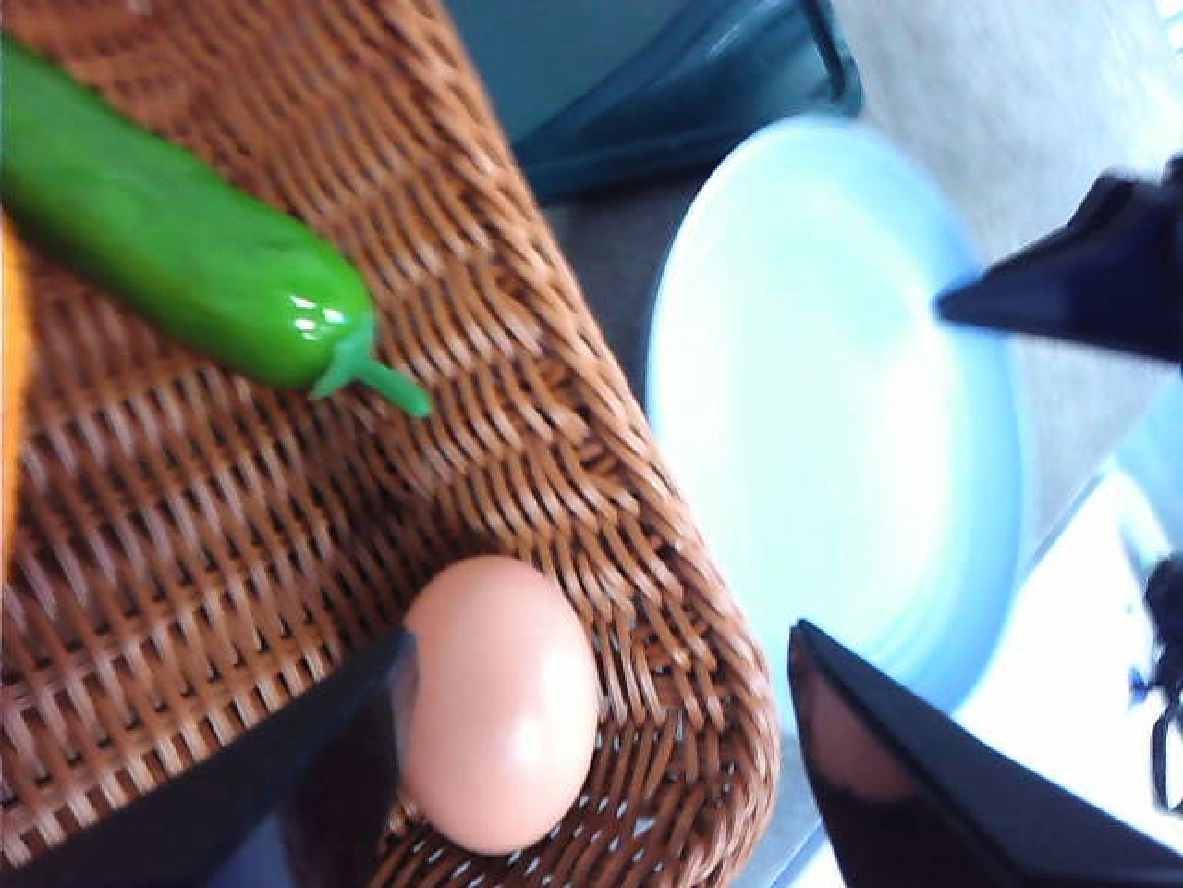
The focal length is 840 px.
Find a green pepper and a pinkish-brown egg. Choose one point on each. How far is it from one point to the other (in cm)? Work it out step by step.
Green pepper: pixel (207, 259), depth ≈ 15.7 cm
Pinkish-brown egg: pixel (500, 744), depth ≈ 16.2 cm
Offset across the image ≈ 10.7 cm
Depth offset = 16.2 - 15.7 = 0.5 cm
Distance = sqrt(offset across the image^2 + depth offset^2) = sqrt(10.7^2 + 0.5^2) = 10.7 cm
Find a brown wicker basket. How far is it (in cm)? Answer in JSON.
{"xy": [224, 531], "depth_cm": 18.0}
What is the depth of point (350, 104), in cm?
18.1
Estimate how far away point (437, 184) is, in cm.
17.9
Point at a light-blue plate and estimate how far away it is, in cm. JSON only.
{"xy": [836, 426], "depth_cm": 32.5}
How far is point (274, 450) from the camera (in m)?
0.190
